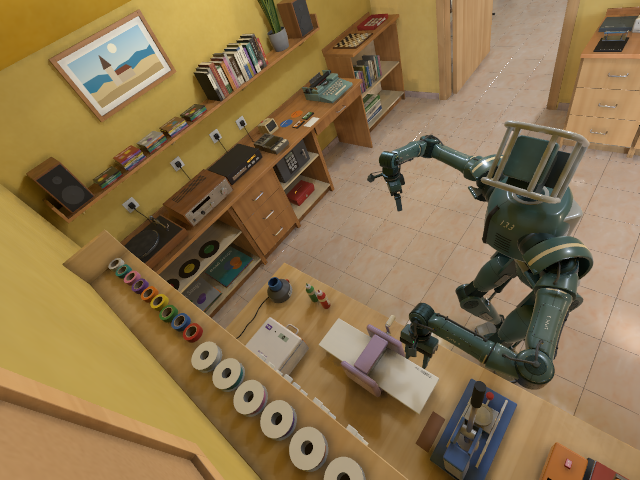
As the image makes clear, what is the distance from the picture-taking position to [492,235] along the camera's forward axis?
3.836ft

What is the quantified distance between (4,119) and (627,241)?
12.015 feet

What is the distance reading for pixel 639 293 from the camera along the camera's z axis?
1.964 meters

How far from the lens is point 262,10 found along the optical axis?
8.757 feet

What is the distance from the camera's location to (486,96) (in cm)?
360.2

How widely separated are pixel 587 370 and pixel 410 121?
9.089ft

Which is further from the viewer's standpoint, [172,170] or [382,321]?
[172,170]

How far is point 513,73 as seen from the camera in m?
3.728

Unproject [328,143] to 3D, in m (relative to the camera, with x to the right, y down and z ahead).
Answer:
(0.093, -1.052, 3.753)

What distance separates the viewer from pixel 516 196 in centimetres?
108.9

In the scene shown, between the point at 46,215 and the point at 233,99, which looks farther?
the point at 233,99

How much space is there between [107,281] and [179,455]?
0.876m

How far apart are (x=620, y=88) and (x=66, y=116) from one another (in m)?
3.492

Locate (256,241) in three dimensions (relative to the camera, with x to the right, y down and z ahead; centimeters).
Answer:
(-51.0, 1.2, 276.5)

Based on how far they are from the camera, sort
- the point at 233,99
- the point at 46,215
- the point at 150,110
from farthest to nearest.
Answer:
the point at 233,99 → the point at 150,110 → the point at 46,215

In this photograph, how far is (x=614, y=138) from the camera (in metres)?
2.534

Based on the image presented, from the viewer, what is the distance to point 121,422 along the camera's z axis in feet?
0.992

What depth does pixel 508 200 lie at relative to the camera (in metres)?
1.094

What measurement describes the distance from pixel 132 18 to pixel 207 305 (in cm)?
194.8

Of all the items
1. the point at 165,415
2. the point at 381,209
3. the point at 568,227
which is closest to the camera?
the point at 165,415

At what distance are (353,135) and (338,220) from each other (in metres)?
1.113

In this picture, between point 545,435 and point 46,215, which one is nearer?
point 545,435

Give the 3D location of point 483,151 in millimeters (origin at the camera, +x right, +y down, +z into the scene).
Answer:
(1465, -793, 3084)
